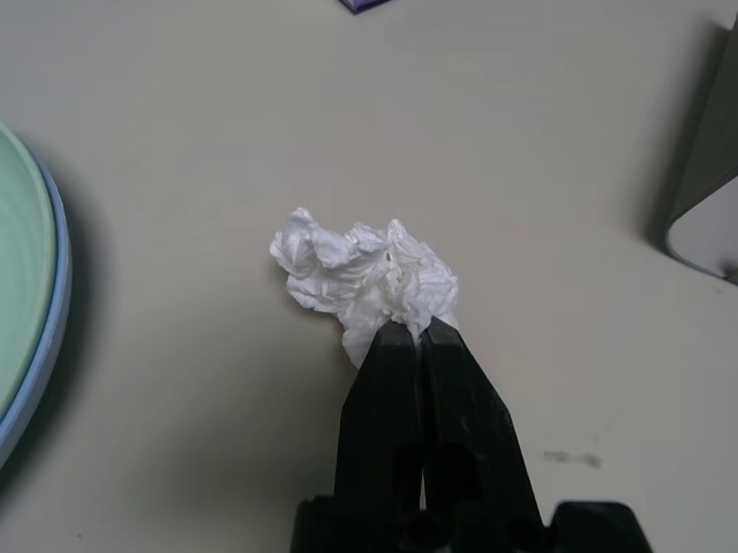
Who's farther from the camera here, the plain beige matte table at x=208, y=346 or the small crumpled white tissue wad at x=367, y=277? plain beige matte table
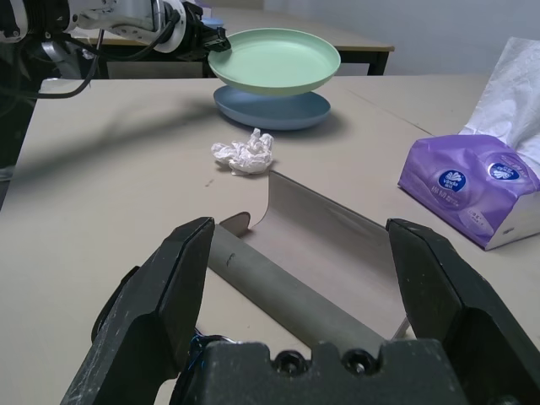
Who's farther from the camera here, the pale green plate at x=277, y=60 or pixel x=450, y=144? pale green plate at x=277, y=60
